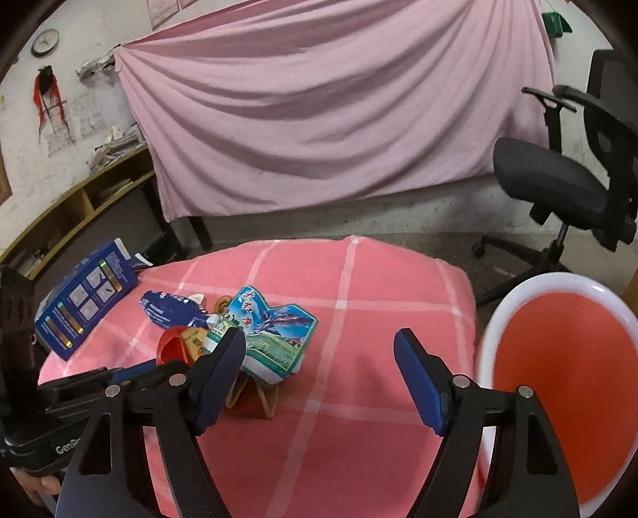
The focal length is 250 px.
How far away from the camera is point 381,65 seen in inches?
23.36

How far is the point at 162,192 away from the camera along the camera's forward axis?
0.939 metres

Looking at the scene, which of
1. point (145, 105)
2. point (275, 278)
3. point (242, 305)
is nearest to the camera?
point (242, 305)

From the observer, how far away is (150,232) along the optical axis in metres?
1.226

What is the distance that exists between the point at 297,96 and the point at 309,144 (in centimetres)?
19.6

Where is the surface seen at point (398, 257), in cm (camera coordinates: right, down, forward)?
(8.7, -0.9, 25.0)

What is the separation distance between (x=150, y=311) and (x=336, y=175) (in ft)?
2.726

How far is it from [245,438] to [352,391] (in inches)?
3.05

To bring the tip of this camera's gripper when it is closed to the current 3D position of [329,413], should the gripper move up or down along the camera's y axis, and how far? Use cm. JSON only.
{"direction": "down", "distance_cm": 5.6}

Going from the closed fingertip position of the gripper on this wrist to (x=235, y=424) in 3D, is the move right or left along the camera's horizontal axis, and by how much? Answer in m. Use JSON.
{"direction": "left", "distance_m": 0.055}

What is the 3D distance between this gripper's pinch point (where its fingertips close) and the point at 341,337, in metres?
0.061

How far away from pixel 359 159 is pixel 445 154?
335 millimetres

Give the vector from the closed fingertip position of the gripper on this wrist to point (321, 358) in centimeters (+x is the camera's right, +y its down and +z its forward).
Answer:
(0.3, 3.1, 4.2)

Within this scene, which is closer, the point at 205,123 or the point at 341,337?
the point at 341,337

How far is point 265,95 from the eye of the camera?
0.727 metres

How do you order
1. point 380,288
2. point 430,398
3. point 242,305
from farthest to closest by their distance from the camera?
point 380,288 → point 242,305 → point 430,398

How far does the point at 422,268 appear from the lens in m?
0.236

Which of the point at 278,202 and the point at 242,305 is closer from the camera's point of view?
the point at 242,305

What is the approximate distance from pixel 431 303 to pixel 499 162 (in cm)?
50.5

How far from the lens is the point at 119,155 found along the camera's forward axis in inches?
28.46

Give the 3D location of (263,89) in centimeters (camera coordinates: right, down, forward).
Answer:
(-19.3, -65.1, 71.2)

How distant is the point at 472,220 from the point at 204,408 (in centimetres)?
117.9

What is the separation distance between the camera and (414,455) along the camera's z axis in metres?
0.099

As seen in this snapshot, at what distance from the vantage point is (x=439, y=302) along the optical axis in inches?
7.68

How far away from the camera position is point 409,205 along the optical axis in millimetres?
989

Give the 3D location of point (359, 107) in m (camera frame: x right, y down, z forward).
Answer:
(0.153, -0.558, 0.722)

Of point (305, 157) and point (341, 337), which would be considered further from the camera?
point (305, 157)
